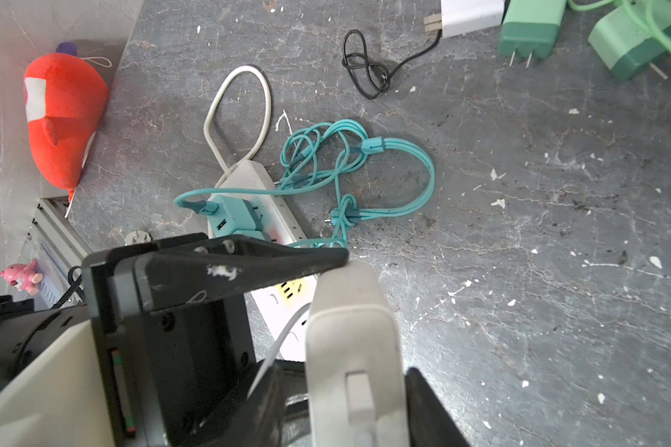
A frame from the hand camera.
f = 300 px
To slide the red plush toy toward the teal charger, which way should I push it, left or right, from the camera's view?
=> Right.
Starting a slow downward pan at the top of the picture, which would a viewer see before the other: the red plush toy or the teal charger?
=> The red plush toy.
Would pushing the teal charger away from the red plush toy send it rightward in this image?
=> Yes.
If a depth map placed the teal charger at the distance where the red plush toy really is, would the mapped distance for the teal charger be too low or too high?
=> Too high.
